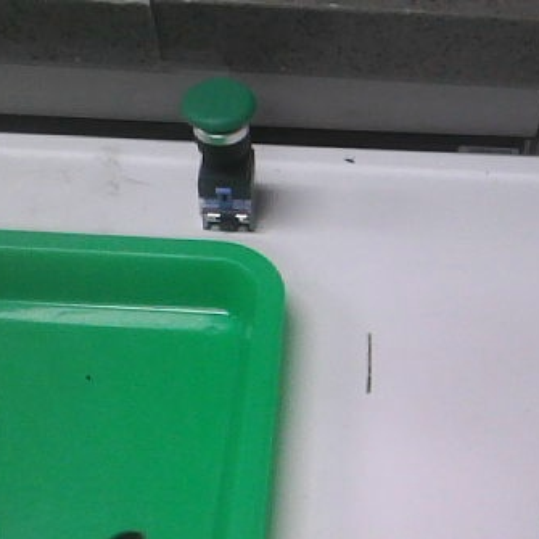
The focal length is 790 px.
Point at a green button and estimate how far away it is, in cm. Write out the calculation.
Position in the image: (219, 105)
Opposite edges: (182, 105), (255, 105)
Size in pixels = 255 - 182 = 73 px
True size ≈ 3.6 cm
Depth = focal length · true size / size in pixels = 790 · 3.6 / 73 = 39.0 cm
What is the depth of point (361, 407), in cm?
38.3
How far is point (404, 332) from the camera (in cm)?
41.2
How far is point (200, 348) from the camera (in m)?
0.40
